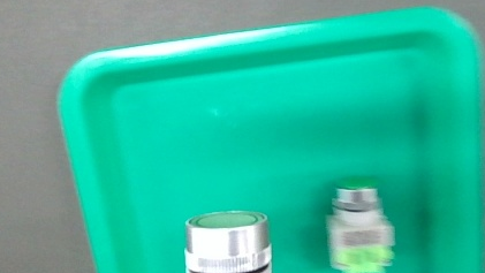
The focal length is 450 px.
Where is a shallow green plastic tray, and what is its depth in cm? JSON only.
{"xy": [249, 121], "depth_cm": 30.7}
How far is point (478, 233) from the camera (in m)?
0.30
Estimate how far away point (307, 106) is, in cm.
30.4
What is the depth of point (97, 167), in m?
0.29
